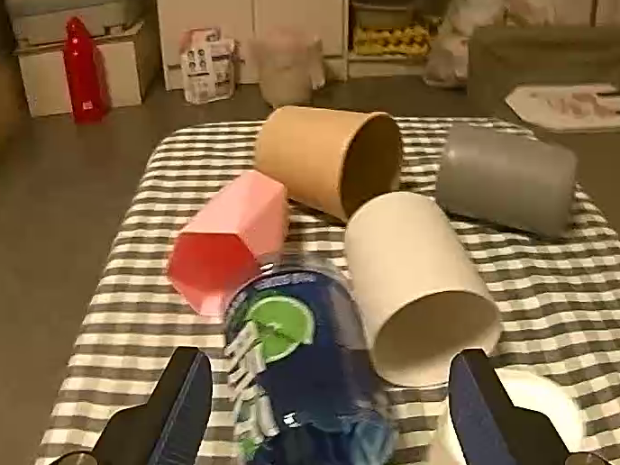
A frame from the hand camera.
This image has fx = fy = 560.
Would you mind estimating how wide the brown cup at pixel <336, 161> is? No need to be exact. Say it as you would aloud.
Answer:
Eight centimetres.
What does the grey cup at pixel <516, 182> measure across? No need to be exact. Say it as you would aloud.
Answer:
Seven centimetres.
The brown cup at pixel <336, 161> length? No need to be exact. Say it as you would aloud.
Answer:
Twelve centimetres.
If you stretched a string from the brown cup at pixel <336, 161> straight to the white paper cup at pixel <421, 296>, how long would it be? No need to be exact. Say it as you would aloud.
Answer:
Fifteen centimetres.
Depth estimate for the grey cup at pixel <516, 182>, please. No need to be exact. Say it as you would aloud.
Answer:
Thirty-nine centimetres.
